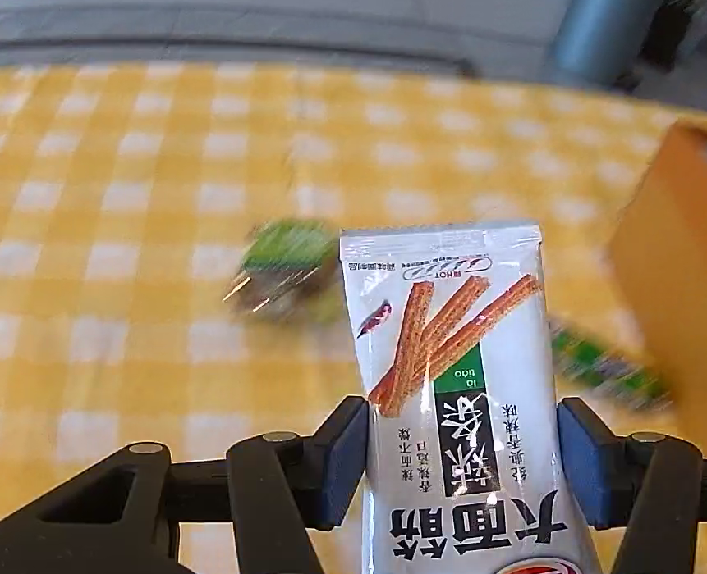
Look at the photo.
**Question:** Estimate the distance between the camera and the worktop seen at [57, 211].
(A) 54.6cm
(B) 36.2cm
**Answer:** (B)

**Question:** how much deeper in the frame is the spot at [117, 162] than the spot at [184, 381]
(A) 7.2cm
(B) 10.6cm
**Answer:** (B)

**Question:** What distance is the spot at [665, 311] from the camera at?
(A) 31.8cm
(B) 15.9cm
(C) 63.5cm
(D) 7.9cm
**Answer:** (A)

